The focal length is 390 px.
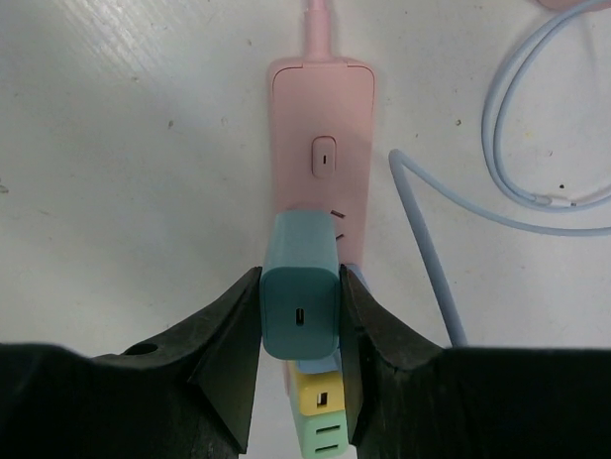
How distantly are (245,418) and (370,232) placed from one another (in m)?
0.152

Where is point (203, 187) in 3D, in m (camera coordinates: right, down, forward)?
(-0.051, -0.021, 0.197)

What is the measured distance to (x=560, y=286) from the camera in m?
0.277

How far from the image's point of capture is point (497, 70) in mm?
188

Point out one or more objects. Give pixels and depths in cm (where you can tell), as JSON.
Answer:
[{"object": "pink power strip", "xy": [321, 122], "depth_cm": 16.1}, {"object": "blue adapter", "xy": [317, 367]}, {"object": "teal plug", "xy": [300, 300], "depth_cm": 13.2}, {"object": "light blue cable", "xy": [497, 140]}]

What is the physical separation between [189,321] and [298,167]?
0.094 metres

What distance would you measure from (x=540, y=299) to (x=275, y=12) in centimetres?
26.3

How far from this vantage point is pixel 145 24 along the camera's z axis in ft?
0.515

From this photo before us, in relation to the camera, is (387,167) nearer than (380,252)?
Yes

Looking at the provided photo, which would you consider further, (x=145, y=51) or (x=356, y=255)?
(x=356, y=255)

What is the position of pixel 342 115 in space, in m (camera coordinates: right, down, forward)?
(0.015, -0.047, 0.161)

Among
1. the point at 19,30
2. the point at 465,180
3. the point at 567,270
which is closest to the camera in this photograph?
the point at 19,30

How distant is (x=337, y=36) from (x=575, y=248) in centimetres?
21.7

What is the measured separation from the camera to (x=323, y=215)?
0.564 ft

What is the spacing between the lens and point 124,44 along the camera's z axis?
0.159 meters

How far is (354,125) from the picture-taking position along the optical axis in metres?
0.164

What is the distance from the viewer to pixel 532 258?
25.8cm

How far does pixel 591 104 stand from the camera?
20.5 cm
